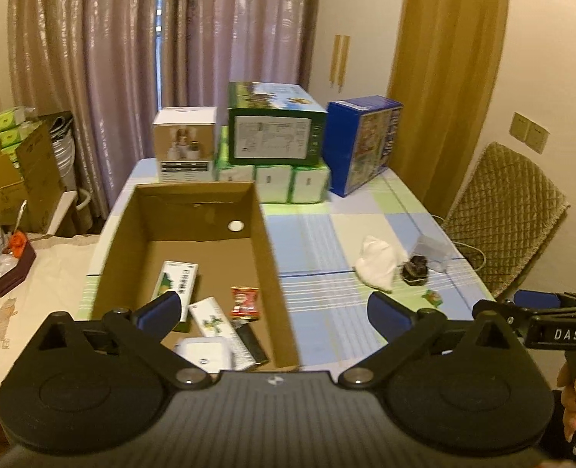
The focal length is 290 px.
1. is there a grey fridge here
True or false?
False
2. Measure how far the spot at pixel (144, 40) and the red sachet at (245, 297) are from each other. Answer in a sentence. Write "None" for anything that's not in the picture.
They're about 1.447 meters apart.
3. How far does the spot at pixel (306, 288) lie from the point of view of this shot? Answer in a sentence.
The depth is 0.493 meters.
4. From the camera, how far is the small green packet? Answer in a sentence. Write "None" for anything that's not in the picture.
I'd estimate 0.485 meters.
5. Which is closer: the spot at pixel (180, 433), the spot at pixel (60, 187)? Tell me briefly.
Going with the spot at pixel (180, 433).
6. How far is the padded chair from where the picture was taken? Answer in a sentence. Write "None" for anything that's not in the picture.
The camera is 0.817 meters from the padded chair.
7. Is the blue box more remote from the camera than the spot at pixel (190, 74)? True or false? Write "None" for anything that's not in the picture.
False
